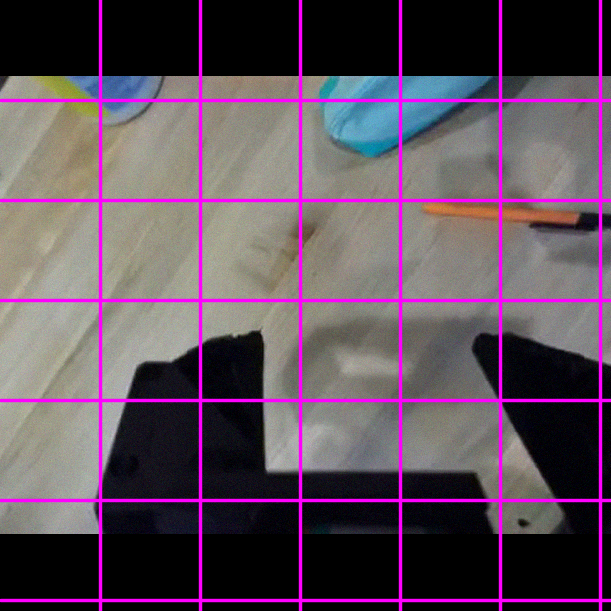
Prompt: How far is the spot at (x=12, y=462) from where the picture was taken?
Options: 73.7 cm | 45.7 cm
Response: 45.7 cm

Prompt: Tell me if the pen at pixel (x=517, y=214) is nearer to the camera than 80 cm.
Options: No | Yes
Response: Yes

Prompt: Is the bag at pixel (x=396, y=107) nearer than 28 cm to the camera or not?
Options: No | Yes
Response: No

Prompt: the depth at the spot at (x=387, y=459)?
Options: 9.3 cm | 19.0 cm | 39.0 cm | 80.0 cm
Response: 39.0 cm

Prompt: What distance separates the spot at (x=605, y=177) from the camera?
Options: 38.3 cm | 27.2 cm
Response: 38.3 cm

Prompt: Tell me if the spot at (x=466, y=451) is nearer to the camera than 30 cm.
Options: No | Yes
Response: No

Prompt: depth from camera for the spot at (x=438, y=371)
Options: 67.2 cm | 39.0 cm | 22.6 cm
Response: 39.0 cm

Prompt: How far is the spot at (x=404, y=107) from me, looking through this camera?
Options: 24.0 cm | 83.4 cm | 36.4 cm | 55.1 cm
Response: 36.4 cm

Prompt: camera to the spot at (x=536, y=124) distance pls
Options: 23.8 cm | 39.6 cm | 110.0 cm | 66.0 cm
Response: 39.6 cm

